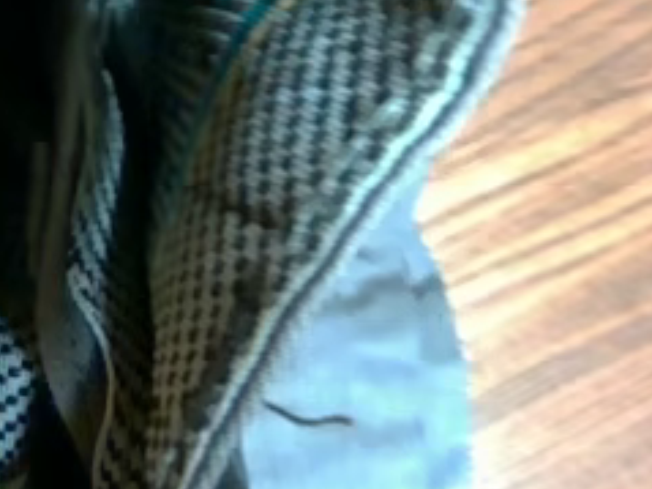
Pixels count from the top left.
Depth difference? point column 552, row 348 vs. point column 323, row 449.
(A) 3 cm
(B) 2 cm
(C) 5 cm
(D) 8 cm
C
What distance is point column 642, row 45 from the camera at?
(A) 13 cm
(B) 25 cm
B
depth of point column 609, row 69
(A) 25 cm
(B) 47 cm
A
